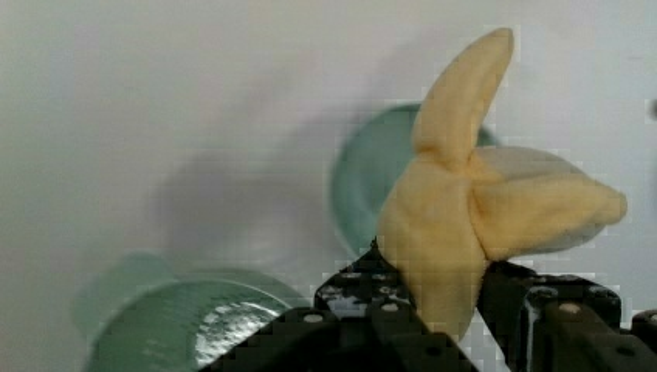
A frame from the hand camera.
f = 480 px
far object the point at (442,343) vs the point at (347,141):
The point at (347,141).
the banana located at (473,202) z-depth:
15.5 cm.
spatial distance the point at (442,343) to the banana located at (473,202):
7.4 cm.
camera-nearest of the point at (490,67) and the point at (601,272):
The point at (490,67).
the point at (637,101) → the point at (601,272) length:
13.2 cm.
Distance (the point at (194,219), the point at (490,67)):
25.7 cm.
